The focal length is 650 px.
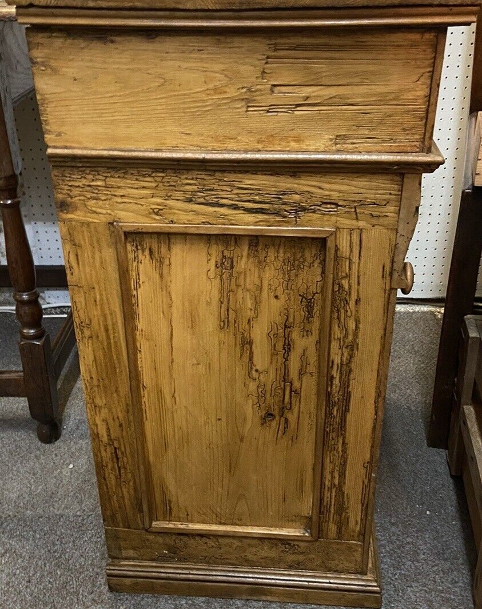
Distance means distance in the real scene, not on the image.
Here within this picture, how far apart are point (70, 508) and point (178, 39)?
37.6 inches

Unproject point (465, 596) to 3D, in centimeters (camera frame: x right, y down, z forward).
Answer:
(38, 50, 111)

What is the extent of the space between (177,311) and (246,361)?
12cm

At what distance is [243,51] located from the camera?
2.37 feet

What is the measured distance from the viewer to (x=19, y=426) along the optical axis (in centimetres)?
153

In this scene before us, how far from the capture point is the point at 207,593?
1130 mm

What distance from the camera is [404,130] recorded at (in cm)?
75

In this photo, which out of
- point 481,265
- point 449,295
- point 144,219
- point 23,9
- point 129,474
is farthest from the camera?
point 481,265

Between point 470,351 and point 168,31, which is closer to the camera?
point 168,31

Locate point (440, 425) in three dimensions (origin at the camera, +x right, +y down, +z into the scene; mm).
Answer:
(431, 260, 1394)

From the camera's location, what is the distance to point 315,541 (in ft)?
3.50

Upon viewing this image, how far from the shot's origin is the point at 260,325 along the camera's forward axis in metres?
0.90

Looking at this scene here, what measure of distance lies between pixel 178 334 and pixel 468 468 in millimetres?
658

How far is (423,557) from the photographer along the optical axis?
118cm

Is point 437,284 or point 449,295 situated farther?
point 437,284

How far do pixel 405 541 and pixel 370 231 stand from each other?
0.68 meters

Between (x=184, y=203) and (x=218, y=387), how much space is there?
0.29 metres

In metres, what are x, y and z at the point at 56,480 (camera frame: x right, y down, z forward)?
(-0.38, 0.36, 1.38)

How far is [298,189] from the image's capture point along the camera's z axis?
79 centimetres

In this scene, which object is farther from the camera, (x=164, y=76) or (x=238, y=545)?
(x=238, y=545)

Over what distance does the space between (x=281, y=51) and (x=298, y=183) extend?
16 cm

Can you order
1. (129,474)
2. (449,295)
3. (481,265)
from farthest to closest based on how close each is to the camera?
(481,265) > (449,295) > (129,474)

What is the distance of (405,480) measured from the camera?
4.41 ft
